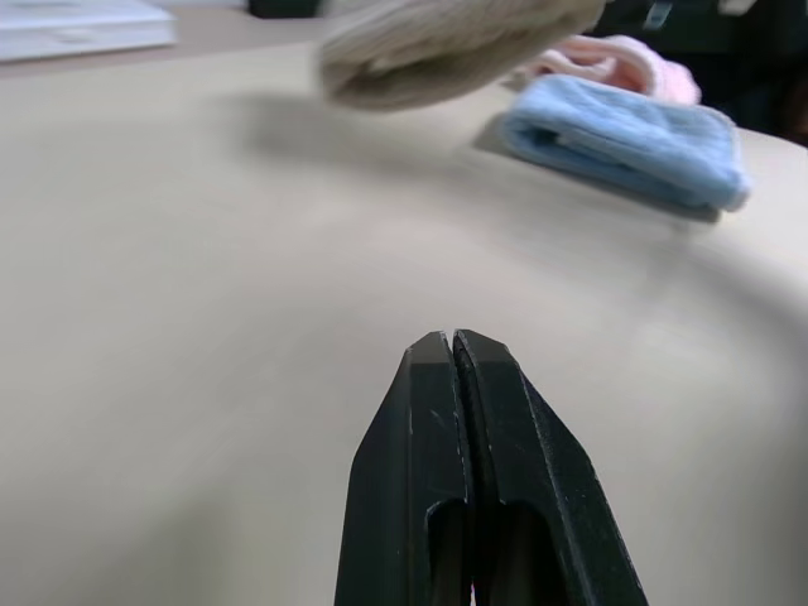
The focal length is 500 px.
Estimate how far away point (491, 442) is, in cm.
6.4
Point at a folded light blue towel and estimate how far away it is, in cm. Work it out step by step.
Position in the image: (631, 140)
Edges: (512, 104), (746, 177)
Size in pixels = sqrt((746 - 512)^2 + (177 - 104)^2) = 245 px
Actual size ≈ 16.7 cm
Distance = focal length * actual size / size in pixels = 500 * 16.7 / 245 = 34.1 cm
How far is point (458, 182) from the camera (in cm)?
31.7
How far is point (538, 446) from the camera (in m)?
0.06
